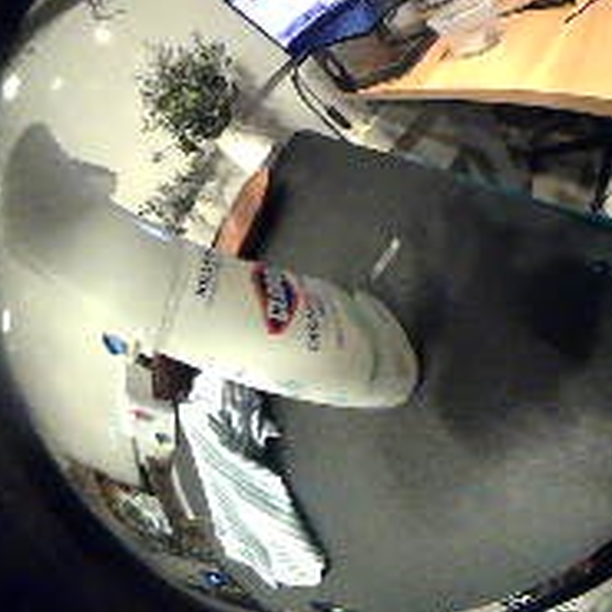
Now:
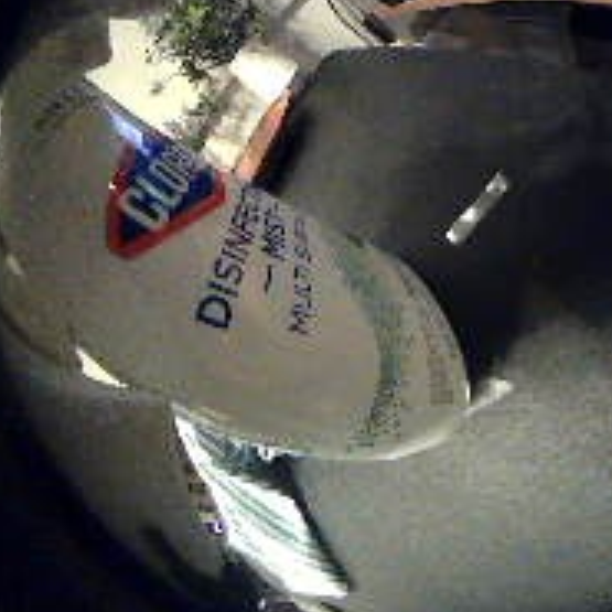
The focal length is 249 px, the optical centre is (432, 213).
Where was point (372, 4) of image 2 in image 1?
[332, 92]
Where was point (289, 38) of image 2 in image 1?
[264, 114]
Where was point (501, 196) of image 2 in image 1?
[396, 251]
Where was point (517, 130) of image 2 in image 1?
[407, 214]
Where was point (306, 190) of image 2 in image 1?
[285, 250]
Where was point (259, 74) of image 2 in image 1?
[241, 150]
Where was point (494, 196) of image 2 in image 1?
[393, 251]
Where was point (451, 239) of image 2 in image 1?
[370, 279]
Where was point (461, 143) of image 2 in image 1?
[379, 222]
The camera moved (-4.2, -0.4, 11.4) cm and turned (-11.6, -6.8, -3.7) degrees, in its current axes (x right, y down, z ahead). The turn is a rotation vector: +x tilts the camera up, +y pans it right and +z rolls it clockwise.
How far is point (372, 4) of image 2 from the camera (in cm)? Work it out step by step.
In image 1: (332, 92)
Lens distortion: too large to triangulate
Estimated depth ~ 51.8 cm
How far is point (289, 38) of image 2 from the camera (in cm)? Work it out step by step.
In image 1: (264, 114)
Lens distortion: too large to triangulate
Estimated depth ~ 48.4 cm
